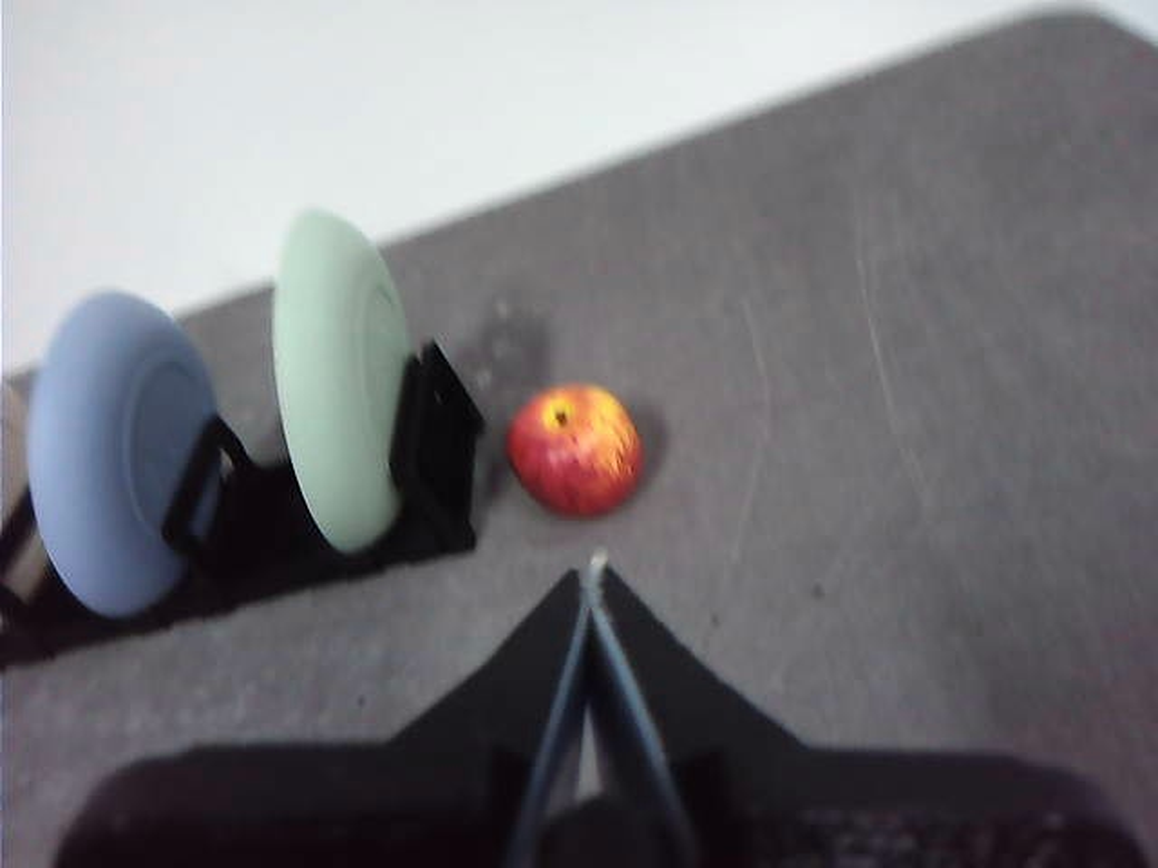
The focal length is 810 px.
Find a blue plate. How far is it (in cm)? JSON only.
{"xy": [122, 396], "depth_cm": 45.5}
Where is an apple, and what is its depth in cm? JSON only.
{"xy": [572, 442], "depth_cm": 43.8}
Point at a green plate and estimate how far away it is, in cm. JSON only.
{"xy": [344, 351], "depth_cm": 39.7}
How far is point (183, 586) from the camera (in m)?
0.516
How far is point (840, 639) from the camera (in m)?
0.381
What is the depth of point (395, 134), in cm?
74.6
